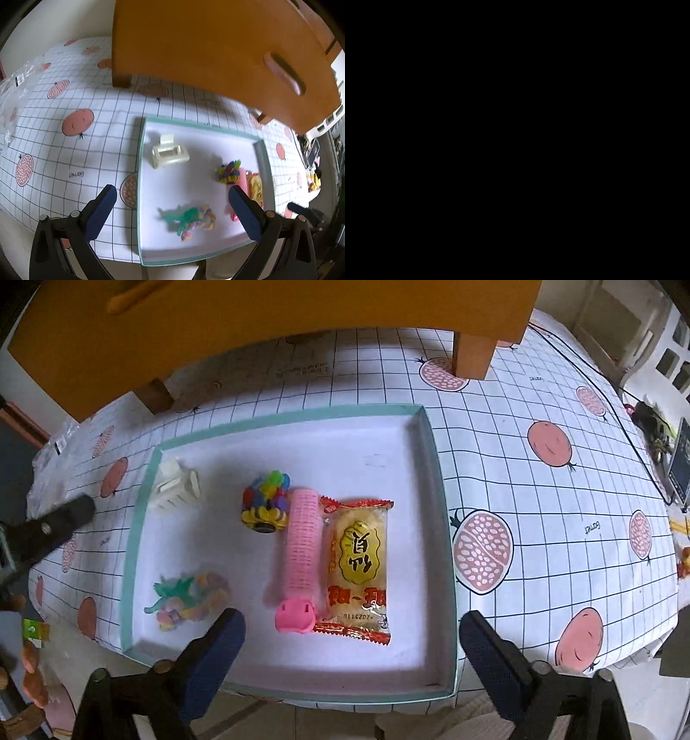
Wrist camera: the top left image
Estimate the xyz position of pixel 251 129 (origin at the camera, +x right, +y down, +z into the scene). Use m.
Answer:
(0.226, -0.051, 0.325)

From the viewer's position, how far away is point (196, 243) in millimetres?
175

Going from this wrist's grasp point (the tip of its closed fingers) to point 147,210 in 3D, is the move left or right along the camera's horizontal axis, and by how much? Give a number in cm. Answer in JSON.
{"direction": "left", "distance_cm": 3.5}

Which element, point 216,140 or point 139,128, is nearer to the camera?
point 139,128

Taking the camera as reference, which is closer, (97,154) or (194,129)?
(97,154)

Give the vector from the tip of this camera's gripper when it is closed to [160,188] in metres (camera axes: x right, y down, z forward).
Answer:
(-0.016, 0.028, 0.069)

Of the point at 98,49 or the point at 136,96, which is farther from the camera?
the point at 98,49

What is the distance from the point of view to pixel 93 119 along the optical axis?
21.5 cm

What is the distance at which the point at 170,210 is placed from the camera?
0.189 metres

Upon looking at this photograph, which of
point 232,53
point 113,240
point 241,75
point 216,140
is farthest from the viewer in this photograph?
point 216,140

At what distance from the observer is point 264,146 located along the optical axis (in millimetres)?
273

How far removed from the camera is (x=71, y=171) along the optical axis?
0.554 ft

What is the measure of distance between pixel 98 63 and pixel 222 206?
1.525 feet

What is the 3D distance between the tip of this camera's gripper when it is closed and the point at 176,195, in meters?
0.082

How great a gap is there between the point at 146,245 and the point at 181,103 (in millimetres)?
280

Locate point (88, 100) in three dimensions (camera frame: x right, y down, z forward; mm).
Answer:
(-174, -100, 226)

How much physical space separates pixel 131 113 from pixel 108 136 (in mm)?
65

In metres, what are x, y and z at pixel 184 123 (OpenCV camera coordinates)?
(0.022, -0.044, 0.232)

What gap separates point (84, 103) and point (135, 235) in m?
0.264

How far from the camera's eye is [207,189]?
21.9cm

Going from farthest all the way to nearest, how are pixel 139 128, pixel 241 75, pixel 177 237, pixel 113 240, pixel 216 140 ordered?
pixel 216 140
pixel 139 128
pixel 177 237
pixel 113 240
pixel 241 75

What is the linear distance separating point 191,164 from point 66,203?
8.82 inches

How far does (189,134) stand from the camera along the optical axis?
0.253 meters

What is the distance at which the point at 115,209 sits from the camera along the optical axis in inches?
6.68

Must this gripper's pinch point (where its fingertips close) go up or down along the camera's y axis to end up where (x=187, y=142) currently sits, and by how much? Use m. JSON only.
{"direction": "up", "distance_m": 0.045}

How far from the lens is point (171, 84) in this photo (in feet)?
1.003

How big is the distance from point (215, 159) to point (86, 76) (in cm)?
36.2
